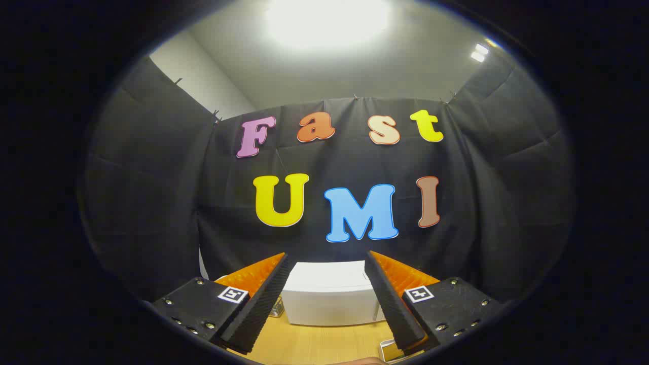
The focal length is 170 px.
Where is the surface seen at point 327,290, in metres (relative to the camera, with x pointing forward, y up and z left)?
(0.402, -0.342, 0.004)

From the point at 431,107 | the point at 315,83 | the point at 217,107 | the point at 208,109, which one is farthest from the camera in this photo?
the point at 315,83

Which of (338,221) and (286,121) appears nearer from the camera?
(338,221)

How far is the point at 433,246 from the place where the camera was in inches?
27.28

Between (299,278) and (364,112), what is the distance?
103.9 cm

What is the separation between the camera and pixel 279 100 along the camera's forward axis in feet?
7.301

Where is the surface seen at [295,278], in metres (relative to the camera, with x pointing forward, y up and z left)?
(0.489, -0.354, 0.116)

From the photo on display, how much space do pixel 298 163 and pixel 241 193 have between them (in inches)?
14.85

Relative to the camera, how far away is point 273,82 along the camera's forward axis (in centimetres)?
183.2

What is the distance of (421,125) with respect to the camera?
0.834m

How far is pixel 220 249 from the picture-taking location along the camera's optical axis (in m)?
0.764

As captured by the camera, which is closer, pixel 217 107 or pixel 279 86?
pixel 217 107

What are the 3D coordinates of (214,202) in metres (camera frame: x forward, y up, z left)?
(0.821, -0.091, 0.681)

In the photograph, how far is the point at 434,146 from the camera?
0.793 metres

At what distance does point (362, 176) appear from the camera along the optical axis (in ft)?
2.612

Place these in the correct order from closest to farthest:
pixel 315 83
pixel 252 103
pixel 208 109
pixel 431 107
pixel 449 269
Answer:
pixel 449 269
pixel 431 107
pixel 208 109
pixel 315 83
pixel 252 103

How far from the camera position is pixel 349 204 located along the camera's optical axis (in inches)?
30.36

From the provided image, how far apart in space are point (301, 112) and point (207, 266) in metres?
1.320

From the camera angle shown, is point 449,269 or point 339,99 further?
point 339,99

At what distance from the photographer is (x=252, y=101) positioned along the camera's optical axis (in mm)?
2162

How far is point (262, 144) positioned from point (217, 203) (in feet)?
1.607

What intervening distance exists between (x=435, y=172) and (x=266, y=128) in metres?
1.055

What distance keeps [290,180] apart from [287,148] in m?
0.230
